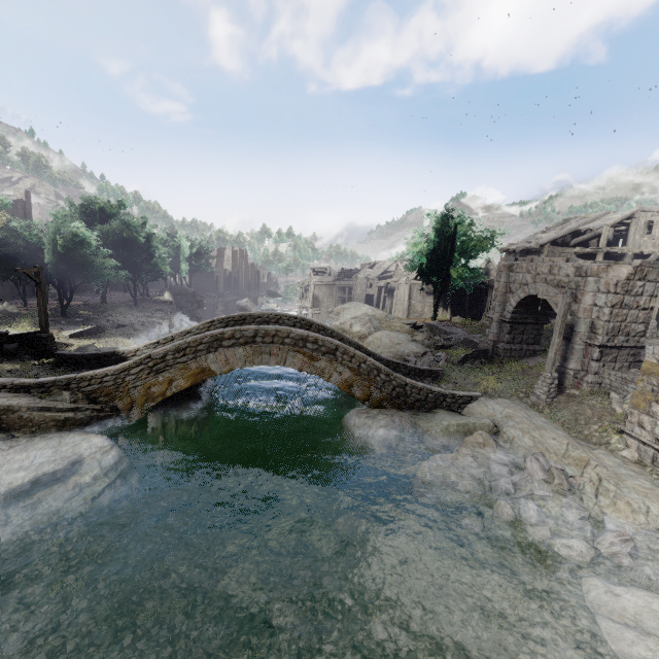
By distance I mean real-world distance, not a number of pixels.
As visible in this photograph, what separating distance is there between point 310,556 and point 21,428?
10609 millimetres

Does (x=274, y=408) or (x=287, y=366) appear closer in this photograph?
(x=287, y=366)

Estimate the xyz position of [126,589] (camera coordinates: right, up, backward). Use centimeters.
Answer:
(-474, -606, -768)

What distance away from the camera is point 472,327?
106 ft

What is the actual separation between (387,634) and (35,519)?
31.6ft

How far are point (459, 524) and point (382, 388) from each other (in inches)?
249

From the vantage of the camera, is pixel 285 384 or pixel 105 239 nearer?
pixel 285 384

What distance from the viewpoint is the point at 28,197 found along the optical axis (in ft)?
144

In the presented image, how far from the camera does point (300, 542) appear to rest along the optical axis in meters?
9.24

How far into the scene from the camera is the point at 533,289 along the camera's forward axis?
18375mm

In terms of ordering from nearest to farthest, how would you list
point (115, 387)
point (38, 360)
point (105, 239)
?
point (115, 387), point (38, 360), point (105, 239)

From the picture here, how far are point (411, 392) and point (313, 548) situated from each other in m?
8.19

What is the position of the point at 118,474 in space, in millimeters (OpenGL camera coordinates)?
(-6940, -4768, -10859)

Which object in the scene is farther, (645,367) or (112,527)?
(645,367)

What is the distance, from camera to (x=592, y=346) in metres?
15.2

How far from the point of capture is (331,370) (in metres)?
14.4

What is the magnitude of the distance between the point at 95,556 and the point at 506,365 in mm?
19763

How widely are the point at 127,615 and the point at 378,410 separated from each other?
1049cm

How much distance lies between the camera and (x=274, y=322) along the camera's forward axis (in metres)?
17.3

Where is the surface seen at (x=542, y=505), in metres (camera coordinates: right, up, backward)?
(6.29, -5.19, -9.75)

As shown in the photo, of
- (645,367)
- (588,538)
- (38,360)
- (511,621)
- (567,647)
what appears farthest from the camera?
(38,360)

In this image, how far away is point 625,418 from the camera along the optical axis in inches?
488

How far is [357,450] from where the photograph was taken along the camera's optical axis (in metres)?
13.4
